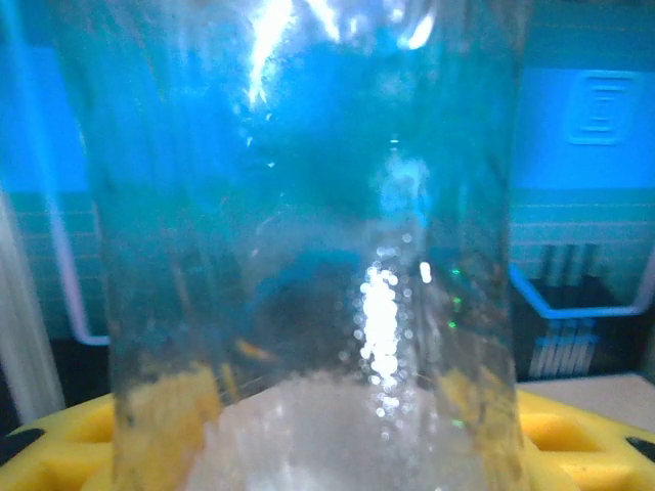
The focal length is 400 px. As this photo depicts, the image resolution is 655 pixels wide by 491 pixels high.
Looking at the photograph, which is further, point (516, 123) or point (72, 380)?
point (72, 380)

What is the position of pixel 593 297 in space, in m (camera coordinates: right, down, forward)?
(0.524, 0.103, 0.777)

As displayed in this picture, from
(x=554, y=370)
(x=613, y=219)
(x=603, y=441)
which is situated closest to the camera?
(x=603, y=441)

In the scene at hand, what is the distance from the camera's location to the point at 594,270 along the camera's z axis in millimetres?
754

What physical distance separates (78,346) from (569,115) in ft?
2.940

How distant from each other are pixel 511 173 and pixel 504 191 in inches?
1.26

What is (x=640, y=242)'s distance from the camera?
0.745 meters

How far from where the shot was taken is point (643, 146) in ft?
2.211

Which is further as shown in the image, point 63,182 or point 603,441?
point 63,182

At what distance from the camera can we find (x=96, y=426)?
71 millimetres

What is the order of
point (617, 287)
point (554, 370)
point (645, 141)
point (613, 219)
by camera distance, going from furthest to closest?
point (554, 370), point (617, 287), point (613, 219), point (645, 141)

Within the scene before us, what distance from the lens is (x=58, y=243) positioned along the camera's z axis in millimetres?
598

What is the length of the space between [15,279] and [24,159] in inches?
7.27

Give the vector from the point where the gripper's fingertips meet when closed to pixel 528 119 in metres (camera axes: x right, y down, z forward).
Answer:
(0.320, -0.235, 0.538)

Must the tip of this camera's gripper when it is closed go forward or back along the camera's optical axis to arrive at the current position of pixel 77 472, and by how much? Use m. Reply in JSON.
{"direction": "back", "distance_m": 0.034}

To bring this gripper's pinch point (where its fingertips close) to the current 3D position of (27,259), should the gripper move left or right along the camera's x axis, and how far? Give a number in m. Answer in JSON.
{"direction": "left", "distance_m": 0.458}

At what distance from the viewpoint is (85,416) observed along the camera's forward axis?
6.8 centimetres

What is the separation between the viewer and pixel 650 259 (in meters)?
0.762

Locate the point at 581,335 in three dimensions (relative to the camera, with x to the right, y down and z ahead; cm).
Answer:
(52.2, 18.5, 80.9)

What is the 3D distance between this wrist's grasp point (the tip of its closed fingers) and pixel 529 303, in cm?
77.8

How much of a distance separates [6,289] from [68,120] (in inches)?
10.74

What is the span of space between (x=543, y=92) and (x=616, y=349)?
22.71 inches

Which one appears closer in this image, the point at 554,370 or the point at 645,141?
the point at 645,141

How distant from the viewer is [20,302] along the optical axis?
1.990ft

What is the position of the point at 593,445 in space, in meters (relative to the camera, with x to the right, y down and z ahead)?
(0.042, 0.032, 0.063)

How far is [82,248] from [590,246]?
87.3cm

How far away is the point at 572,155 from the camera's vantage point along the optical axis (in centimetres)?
66.4
